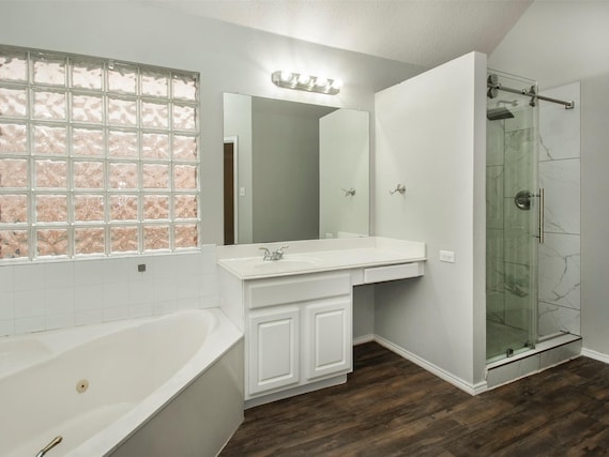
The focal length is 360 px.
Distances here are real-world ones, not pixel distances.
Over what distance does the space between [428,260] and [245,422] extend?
1645 mm

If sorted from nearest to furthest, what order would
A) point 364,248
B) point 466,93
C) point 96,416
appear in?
point 96,416 < point 466,93 < point 364,248

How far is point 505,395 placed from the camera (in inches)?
91.8

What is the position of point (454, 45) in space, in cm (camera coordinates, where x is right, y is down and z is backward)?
(134, -163, -325)

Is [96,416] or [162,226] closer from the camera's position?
[96,416]

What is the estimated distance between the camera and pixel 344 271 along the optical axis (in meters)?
2.42

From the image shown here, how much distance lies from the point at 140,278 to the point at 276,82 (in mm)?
1701

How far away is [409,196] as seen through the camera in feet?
9.27

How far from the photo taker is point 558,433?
1.94 meters

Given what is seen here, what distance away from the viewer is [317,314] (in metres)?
2.33

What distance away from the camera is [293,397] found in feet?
7.72

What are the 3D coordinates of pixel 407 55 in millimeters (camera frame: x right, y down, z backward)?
(911, -1538, -3228)

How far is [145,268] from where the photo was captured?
7.86 ft

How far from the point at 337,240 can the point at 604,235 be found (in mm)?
2031

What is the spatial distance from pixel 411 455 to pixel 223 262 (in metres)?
1.59

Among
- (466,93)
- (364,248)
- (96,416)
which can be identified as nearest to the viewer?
(96,416)

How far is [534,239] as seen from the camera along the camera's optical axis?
269 cm

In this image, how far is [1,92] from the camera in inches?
82.4

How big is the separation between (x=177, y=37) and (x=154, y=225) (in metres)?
1.25

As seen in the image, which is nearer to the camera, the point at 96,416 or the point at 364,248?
the point at 96,416

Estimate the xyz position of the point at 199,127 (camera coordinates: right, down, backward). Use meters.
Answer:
(-0.72, -0.69, -2.52)

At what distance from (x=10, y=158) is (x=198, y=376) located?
1.68 m

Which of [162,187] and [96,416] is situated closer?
[96,416]
